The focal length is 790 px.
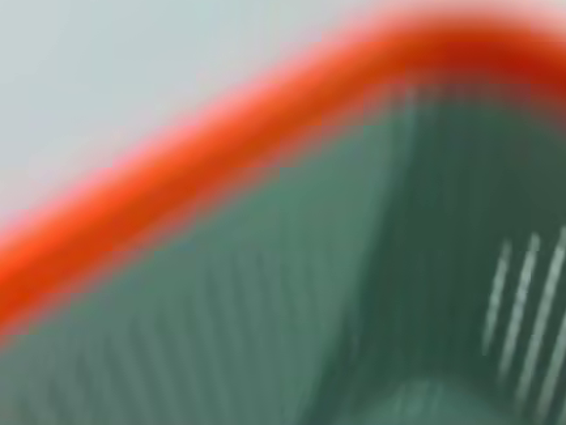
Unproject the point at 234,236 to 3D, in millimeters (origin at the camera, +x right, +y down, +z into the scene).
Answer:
(-16, 8, 267)

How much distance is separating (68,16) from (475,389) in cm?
25.6

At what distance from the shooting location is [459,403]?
37.3 cm

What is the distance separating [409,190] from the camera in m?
0.310

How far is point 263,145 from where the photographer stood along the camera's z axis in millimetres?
251

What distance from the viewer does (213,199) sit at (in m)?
0.248

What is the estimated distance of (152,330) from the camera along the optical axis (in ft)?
0.864

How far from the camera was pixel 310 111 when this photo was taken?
0.257 meters

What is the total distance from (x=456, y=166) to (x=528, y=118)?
0.035m

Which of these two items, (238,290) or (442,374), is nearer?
(238,290)

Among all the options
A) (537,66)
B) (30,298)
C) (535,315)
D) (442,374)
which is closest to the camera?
(30,298)

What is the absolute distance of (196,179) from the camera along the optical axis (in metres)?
0.240

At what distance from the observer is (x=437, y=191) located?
307 mm

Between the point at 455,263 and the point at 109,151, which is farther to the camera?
the point at 455,263

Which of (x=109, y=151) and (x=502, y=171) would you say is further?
(x=502, y=171)

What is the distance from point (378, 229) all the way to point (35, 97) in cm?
15.8

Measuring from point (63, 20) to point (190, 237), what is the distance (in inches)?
3.23

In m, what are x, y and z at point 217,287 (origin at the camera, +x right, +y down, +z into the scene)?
(-0.023, 0.026, 0.275)

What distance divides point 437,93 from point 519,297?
0.092 metres

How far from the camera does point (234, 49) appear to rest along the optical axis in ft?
0.782

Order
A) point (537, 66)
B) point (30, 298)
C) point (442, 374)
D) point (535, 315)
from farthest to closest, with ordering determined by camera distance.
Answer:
point (442, 374) > point (535, 315) > point (537, 66) > point (30, 298)

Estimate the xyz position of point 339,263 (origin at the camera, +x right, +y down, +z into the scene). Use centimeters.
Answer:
(2.3, 2.0, 31.8)
